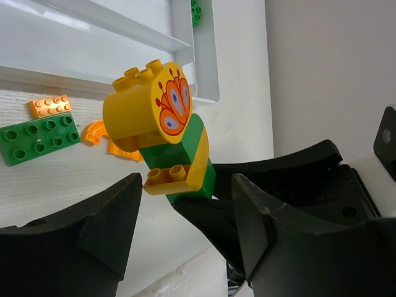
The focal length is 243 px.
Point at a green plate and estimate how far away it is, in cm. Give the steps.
Location: (38, 135)
Opposite edges: (32, 119), (43, 155)
Apparent span = sqrt((43 - 32)^2 + (155 - 119)^2) = 38 px
Real span: about 3.2 cm
Distance from the camera = focal length * real span / apparent span = 243 * 3.2 / 38 = 20.5 cm
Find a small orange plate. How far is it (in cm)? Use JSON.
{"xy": [49, 106], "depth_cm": 21.9}
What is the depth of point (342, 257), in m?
0.045
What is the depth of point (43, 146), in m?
0.210
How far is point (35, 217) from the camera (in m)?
0.213
